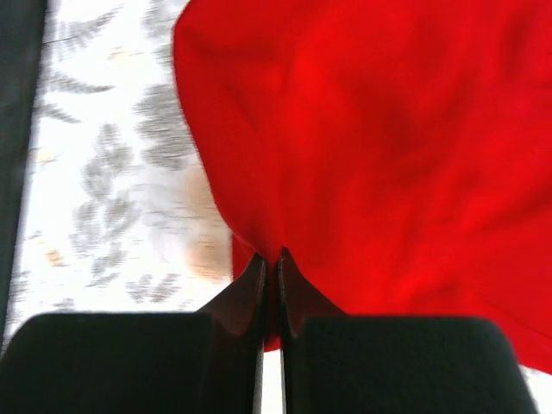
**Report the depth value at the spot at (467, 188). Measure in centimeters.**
Approximately 20.5 cm.

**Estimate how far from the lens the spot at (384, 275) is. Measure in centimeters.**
It's roughly 21.5 cm from the lens.

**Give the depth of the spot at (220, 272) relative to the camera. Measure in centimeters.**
Depth: 21.8 cm.

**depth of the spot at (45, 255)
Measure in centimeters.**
21.1 cm, roughly.

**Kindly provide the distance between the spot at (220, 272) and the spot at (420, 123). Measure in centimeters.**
roughly 15.1 cm

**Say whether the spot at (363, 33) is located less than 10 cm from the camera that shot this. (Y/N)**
N

